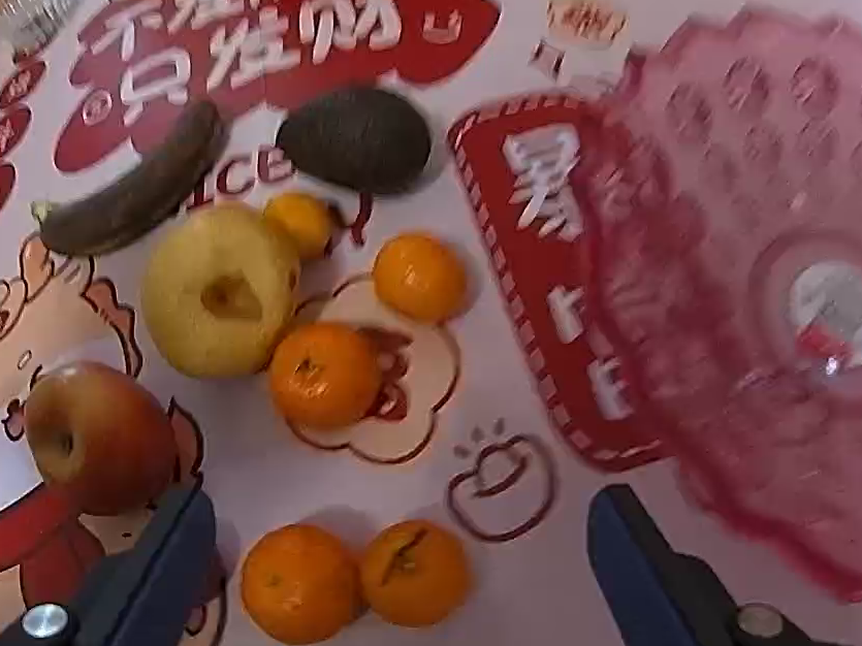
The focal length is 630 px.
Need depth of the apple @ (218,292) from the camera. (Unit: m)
0.25
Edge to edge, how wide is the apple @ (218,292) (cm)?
6
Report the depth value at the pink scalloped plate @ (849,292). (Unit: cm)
24
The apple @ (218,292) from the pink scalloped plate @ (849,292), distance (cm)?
28
